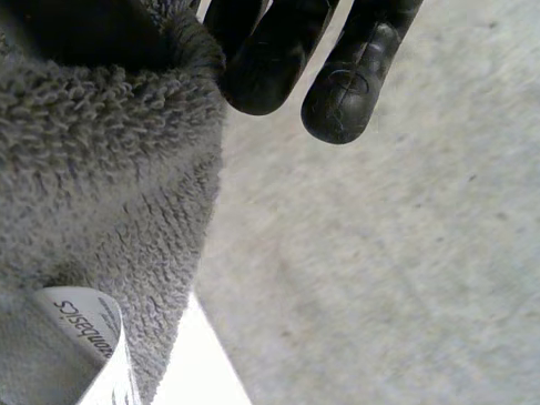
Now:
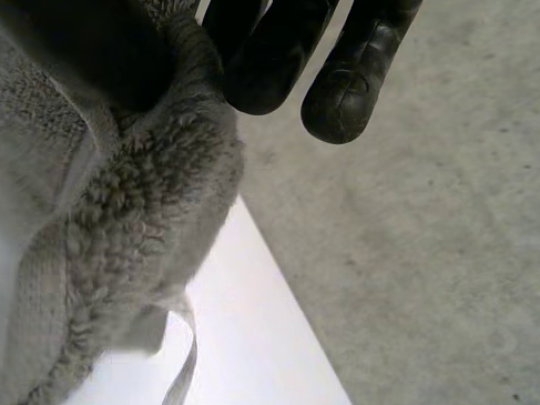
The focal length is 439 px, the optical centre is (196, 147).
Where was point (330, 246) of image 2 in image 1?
[267, 318]
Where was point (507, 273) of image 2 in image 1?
[429, 342]
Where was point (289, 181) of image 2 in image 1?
[226, 253]
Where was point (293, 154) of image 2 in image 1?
[229, 226]
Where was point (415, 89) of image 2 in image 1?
[338, 165]
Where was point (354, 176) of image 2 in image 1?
[287, 248]
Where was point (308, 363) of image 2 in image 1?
out of view
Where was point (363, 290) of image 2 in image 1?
[299, 361]
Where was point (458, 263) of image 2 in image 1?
[385, 333]
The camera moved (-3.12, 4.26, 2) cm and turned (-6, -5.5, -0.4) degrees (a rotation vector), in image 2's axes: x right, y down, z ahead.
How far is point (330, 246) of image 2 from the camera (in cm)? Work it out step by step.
Match in image 1: (267, 318)
Lens distortion: small
With the camera's turn undone = (267, 318) rotated by (6, 5.5, 0.4) degrees = (307, 270)
Shift in y = 270 - 246 = 24 px
Pixels from centre = 270 - 147 = 123 px
Depth = (focal length · move down - pixels from centre · move ahead) / shift = (439 · 4.26 - 123 · 2) / 24 = (1870.14 - 246) / 24 = 1624.14 / 24 = 67.7 cm
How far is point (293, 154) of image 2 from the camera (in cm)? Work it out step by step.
Match in image 1: (229, 226)
Lens distortion: small
With the camera's turn undone = (229, 226) rotated by (6, 5.5, 0.4) degrees = (271, 180)
Shift in y = 180 - 154 = 26 px
Pixels from centre = 180 - 147 = 33 px
Depth = (focal length · move down - pixels from centre · move ahead) / shift = (439 · 4.26 - 33 · 2) / 26 = (1870.14 - 66) / 26 = 1804.14 / 26 = 69.4 cm
